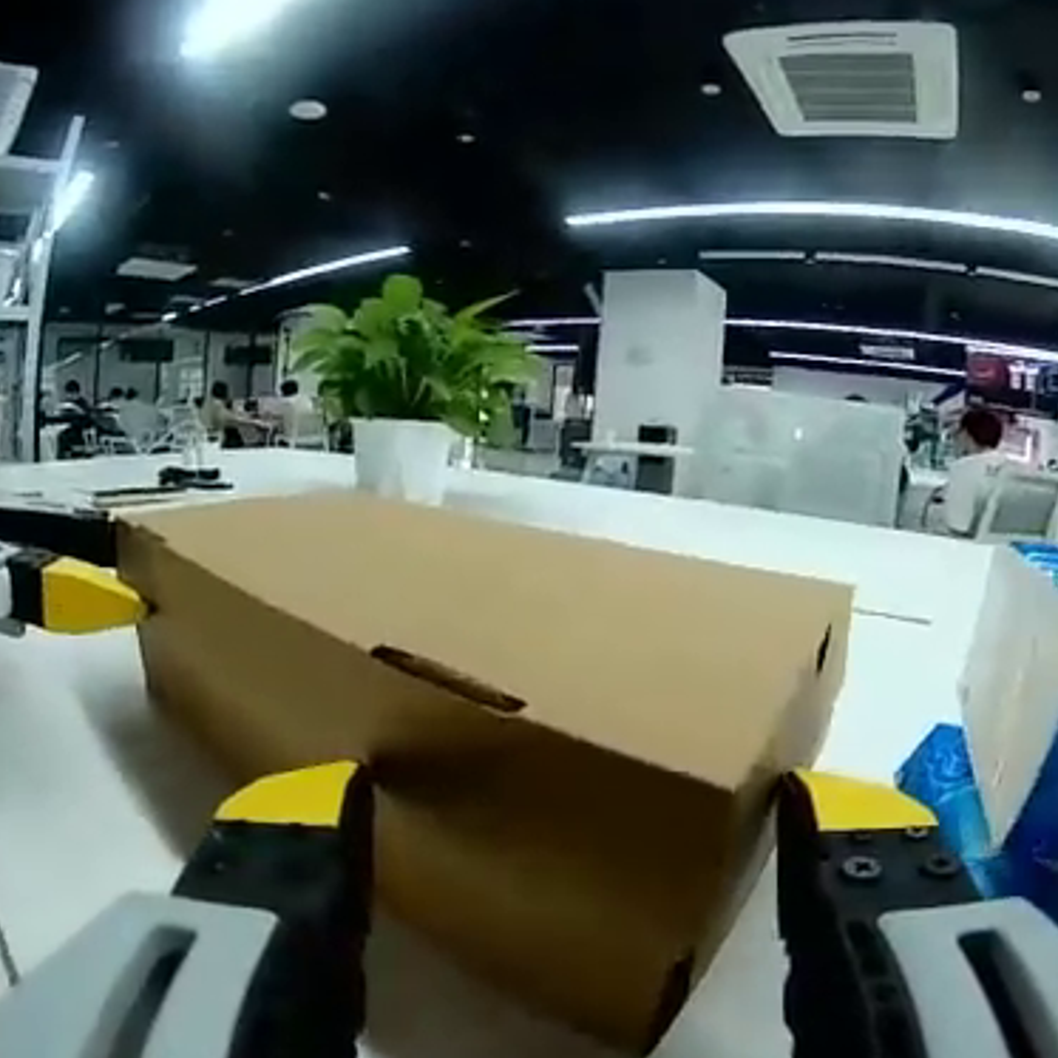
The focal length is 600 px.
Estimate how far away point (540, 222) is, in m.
4.34
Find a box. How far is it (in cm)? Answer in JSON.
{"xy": [580, 713], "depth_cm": 9.7}
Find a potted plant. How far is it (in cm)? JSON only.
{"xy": [415, 372], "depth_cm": 78.4}
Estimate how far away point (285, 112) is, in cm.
254.2
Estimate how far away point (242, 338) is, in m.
5.22
